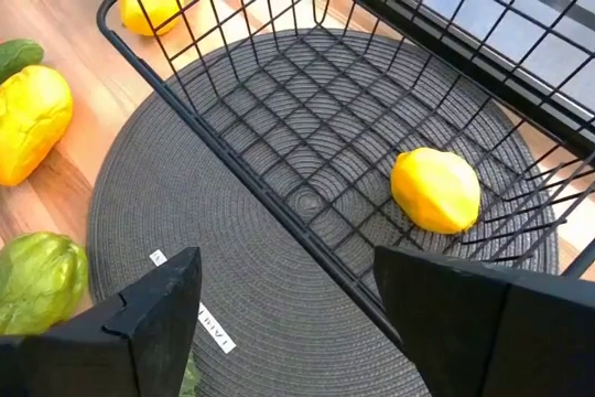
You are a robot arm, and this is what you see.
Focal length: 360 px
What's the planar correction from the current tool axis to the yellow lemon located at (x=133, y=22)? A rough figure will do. 5 inches left and 4 inches up.
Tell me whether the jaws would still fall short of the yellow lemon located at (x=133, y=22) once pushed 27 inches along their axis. No.
